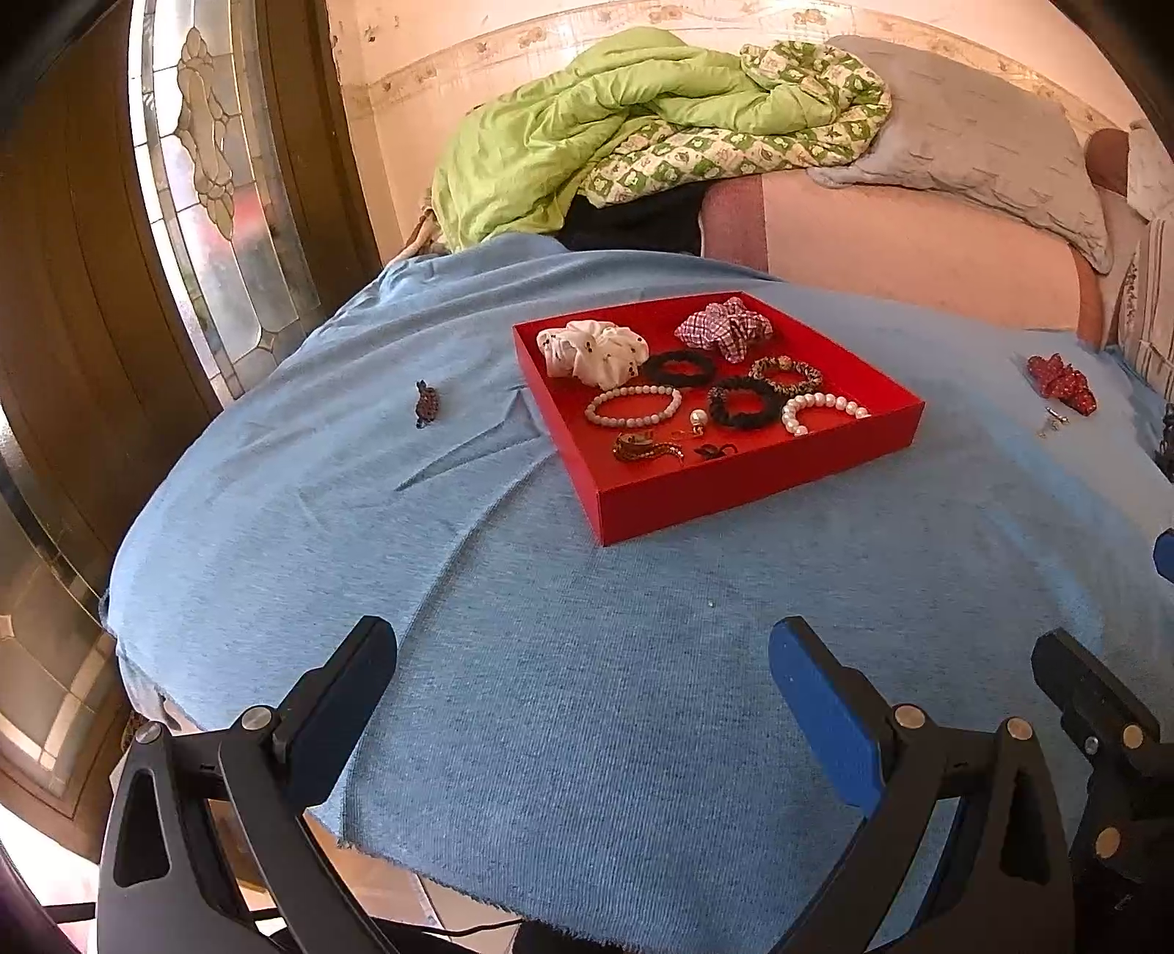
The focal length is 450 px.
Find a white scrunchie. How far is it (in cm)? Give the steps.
Location: (605, 356)
Edge pixels: (536, 339), (640, 363)
Apparent size = √((640 − 536)² + (363 − 339)²) = 107 px
Actual size ≈ 8.3 cm
Distance = focal length × actual size ÷ apparent size = 450 × 8.3 ÷ 107 = 34.9 cm
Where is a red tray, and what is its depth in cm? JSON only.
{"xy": [637, 498], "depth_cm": 20.7}
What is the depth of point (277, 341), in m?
0.815
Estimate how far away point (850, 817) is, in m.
0.107
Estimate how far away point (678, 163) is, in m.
0.549
